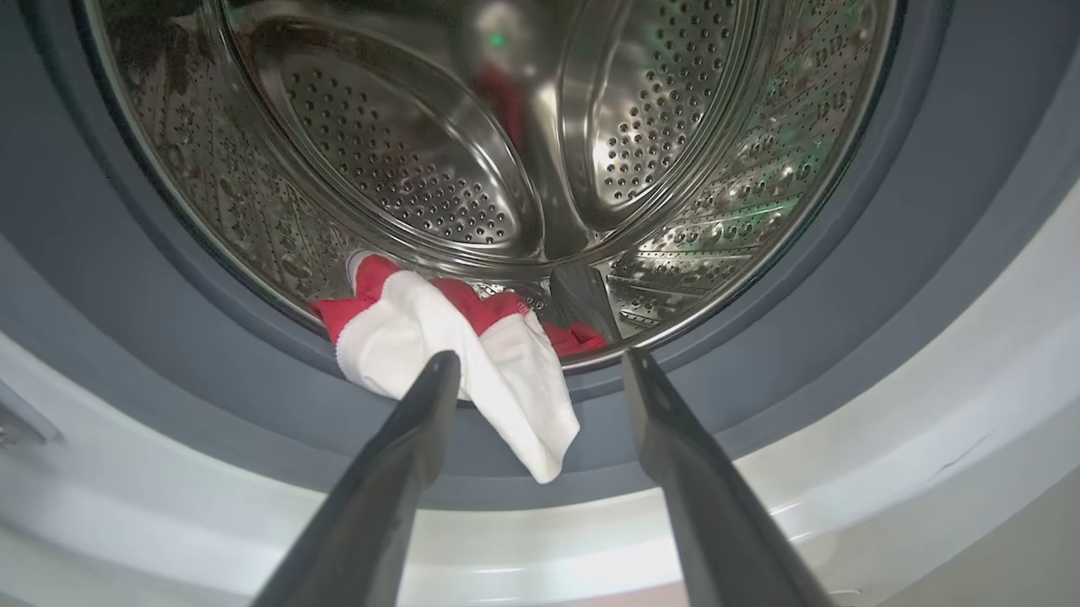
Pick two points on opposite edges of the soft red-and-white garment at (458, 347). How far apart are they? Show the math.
Actual size ≈ 12.6 cm
Opposite edges: (355, 291), (572, 409)
Size in pixels = √((572 − 355)² + (409 − 291)²) = 247 px
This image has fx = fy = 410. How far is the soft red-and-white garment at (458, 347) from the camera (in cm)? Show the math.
Distance from the camera = focal length × actual size ÷ size in pixels = 410 × 12.6 ÷ 247 = 20.9 cm
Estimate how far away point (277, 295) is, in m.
0.21
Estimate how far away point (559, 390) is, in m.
0.21
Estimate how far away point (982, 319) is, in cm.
15.8
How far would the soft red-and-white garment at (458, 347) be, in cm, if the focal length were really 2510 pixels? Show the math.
Distance from the camera = focal length × actual size ÷ size in pixels = 2510 × 12.6 ÷ 247 = 128.0 cm
